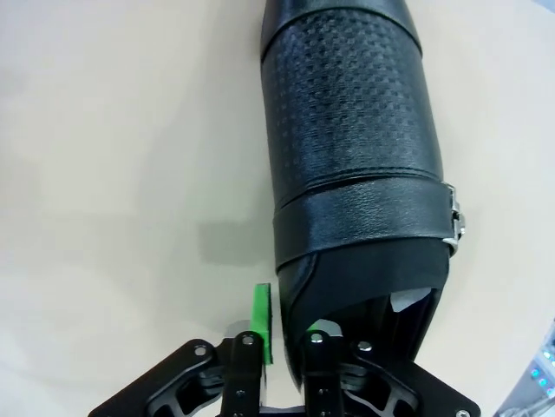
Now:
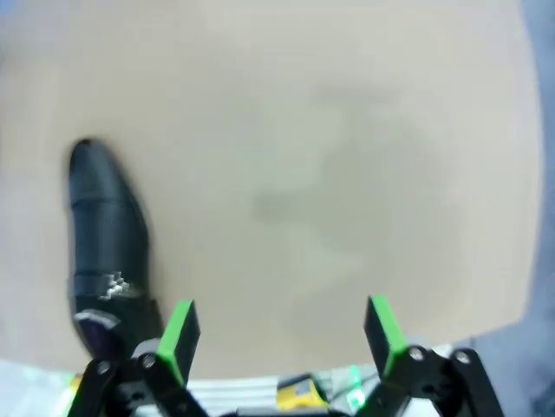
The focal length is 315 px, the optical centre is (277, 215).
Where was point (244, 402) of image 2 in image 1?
out of view
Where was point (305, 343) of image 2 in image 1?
out of view
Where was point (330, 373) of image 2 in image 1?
out of view
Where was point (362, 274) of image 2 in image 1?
out of view
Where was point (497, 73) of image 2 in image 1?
[546, 271]
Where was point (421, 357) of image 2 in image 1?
on the gripper
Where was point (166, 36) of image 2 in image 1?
[131, 201]
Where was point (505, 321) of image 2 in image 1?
out of view
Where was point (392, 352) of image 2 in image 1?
on the gripper
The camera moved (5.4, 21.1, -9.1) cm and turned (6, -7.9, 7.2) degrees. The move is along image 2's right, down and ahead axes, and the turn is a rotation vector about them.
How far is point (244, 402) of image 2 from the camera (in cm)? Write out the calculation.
Same point in image 1: out of view, so can't triangulate
Estimated depth ~ 56.9 cm
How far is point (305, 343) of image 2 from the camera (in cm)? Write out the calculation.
Same point in image 1: out of view, so can't triangulate
Estimated depth ~ 37.0 cm
